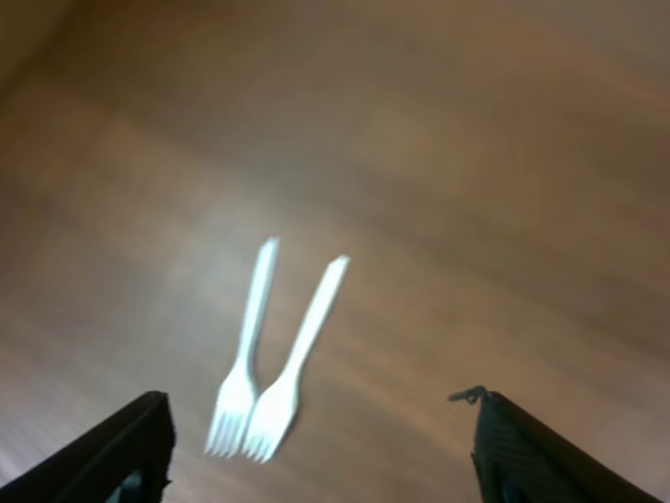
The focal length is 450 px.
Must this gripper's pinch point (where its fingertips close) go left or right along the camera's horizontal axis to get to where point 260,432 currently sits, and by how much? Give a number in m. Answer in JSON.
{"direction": "left", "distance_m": 0.055}

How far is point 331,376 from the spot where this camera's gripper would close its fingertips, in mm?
270

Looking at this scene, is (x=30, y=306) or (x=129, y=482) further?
(x=30, y=306)

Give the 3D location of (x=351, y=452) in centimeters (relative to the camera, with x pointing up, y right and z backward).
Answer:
(-15.3, 1.2, -34.4)

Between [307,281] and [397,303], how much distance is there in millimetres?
76

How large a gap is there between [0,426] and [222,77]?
0.35m

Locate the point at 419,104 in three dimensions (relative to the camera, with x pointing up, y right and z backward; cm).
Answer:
(13.4, 7.7, -41.4)

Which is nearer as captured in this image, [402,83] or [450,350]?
[450,350]

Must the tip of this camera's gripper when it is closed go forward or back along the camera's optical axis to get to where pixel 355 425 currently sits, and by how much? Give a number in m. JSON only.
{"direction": "forward", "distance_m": 0.253}

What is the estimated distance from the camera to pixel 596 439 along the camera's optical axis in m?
0.34

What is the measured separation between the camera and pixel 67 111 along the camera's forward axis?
1.376 feet

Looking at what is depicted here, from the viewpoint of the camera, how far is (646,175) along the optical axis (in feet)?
1.29

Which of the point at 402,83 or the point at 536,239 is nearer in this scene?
the point at 536,239

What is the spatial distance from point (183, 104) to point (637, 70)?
0.42m

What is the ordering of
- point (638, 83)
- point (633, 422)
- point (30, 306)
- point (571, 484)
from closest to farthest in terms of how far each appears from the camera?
point (571, 484)
point (633, 422)
point (30, 306)
point (638, 83)

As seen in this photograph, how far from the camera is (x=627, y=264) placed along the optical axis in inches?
14.78

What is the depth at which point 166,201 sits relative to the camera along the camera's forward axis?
1.298 feet

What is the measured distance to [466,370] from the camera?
1.171 feet

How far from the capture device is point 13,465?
34.4 centimetres

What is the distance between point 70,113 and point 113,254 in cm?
14.8

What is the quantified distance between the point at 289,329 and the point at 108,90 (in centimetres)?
28.6

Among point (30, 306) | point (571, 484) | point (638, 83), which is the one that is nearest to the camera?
point (571, 484)

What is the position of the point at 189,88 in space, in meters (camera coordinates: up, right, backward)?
(0.153, -0.137, -0.423)

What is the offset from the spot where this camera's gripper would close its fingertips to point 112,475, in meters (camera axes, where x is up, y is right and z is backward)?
(-0.001, -0.033, 0.025)

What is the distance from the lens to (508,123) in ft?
1.34

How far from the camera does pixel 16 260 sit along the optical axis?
385 millimetres

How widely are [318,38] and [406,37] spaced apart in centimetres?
8.4
